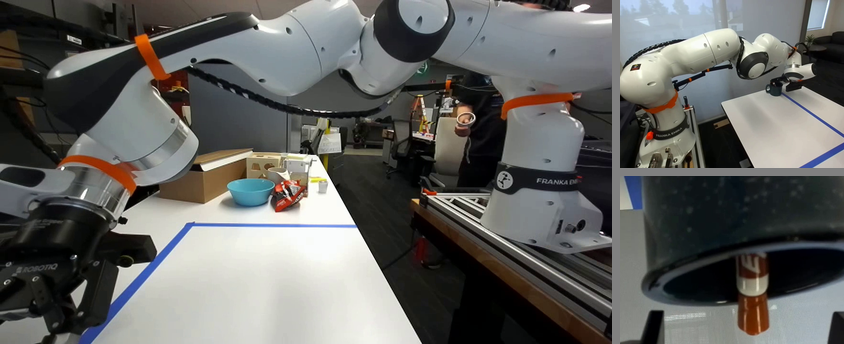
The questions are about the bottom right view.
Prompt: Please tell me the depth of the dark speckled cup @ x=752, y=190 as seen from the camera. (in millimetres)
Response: 104

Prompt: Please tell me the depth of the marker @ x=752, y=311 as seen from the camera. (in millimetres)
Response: 166

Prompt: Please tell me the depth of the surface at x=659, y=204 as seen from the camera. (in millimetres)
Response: 121

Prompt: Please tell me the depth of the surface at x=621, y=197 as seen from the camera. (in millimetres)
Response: 216

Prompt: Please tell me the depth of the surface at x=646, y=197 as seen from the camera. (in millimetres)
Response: 134

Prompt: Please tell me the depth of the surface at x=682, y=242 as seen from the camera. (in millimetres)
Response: 106

